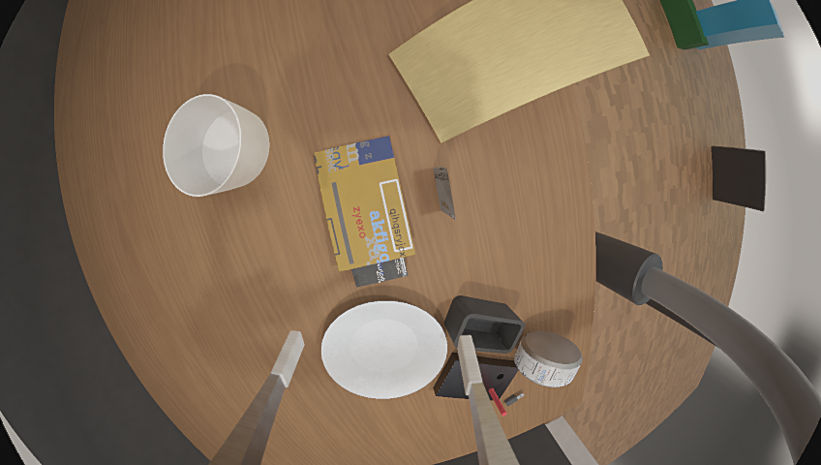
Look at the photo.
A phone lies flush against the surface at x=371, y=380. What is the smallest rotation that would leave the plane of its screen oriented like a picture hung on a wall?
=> About 60°.
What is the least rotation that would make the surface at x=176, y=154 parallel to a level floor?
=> About 90°.
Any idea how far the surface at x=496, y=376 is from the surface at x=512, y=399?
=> About 0.082 metres.
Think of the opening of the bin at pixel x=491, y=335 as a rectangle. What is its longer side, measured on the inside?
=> About 0.067 metres.
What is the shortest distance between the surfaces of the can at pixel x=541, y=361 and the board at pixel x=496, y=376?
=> About 0.015 metres.
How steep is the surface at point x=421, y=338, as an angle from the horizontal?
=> About 29°.
